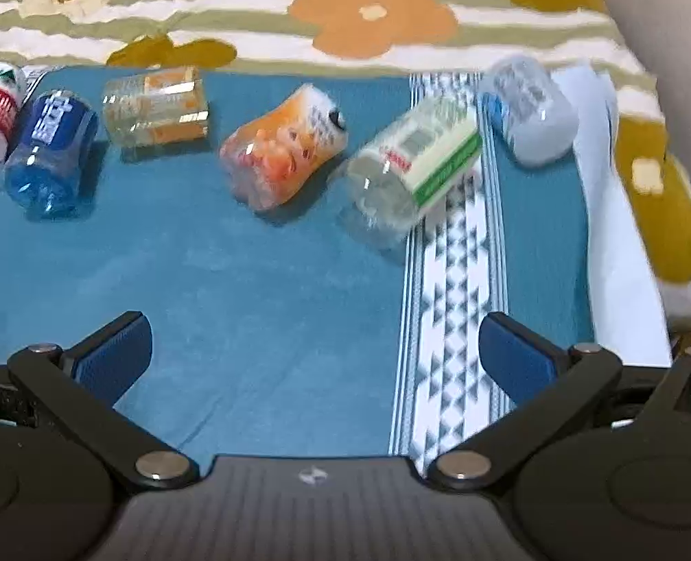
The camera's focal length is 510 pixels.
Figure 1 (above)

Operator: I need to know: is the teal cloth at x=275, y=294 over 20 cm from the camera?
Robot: yep
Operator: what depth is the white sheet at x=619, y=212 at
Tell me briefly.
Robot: The depth is 30.1 cm.
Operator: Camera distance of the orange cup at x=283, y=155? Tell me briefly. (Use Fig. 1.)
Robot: Its depth is about 32.8 cm.
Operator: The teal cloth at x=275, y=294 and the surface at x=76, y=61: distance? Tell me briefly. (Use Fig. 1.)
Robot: My estimate is 70.6 cm.
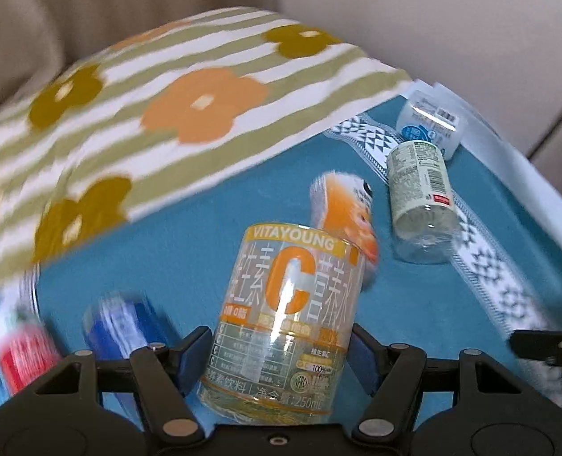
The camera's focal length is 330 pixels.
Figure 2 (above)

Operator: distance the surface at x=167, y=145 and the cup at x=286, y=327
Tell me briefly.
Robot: Best guess: 61.7 cm.
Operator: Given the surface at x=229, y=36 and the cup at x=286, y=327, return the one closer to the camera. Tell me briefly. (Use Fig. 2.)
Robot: It looks like the cup at x=286, y=327 is nearer.
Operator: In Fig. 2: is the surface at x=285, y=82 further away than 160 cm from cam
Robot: nope
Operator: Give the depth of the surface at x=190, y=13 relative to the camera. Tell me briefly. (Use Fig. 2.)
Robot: The camera is 111.1 cm from the surface at x=190, y=13.
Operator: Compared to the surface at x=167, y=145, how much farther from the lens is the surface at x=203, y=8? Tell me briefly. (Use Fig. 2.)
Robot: Something like 47.9 cm.
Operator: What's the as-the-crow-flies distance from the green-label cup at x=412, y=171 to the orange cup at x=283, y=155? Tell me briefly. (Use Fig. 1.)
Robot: Straight line: 8.6 cm.
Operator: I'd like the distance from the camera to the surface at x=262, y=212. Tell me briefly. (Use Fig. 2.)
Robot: I'd estimate 32.4 cm.
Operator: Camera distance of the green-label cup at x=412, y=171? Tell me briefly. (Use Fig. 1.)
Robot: Estimated at 31.3 cm.
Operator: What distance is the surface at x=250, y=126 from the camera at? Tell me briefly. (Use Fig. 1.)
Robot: About 33.6 cm.
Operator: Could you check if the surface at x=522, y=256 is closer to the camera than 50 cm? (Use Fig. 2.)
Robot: yep
